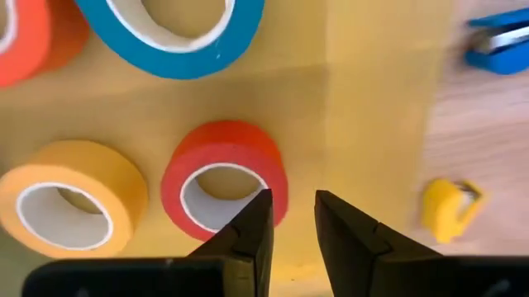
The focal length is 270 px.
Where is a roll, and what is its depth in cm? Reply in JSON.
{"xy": [226, 143], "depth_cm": 12.0}
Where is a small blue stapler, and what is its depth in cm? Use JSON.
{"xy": [497, 54], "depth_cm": 11.4}
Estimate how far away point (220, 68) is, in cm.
10.0
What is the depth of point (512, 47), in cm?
11.3
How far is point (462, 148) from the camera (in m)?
0.154
